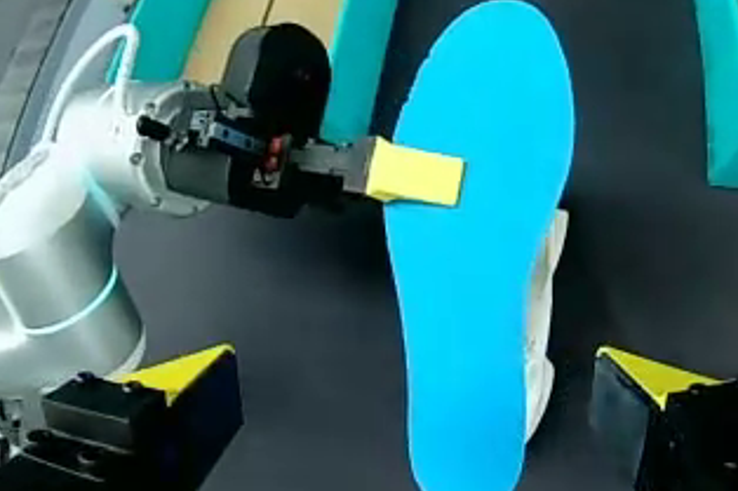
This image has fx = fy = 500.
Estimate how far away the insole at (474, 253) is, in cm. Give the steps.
Actual size ≈ 7.1 cm
Opposite edges: (386, 241), (537, 263)
Size in pixels = √((537 − 386)² + (263 − 241)²) = 153 px
Depth = focal length × actual size ÷ size in pixels = 500 × 7.1 ÷ 153 = 23.2 cm
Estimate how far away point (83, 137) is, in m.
0.296
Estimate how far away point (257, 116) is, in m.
0.238
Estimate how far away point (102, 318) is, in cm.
29.0
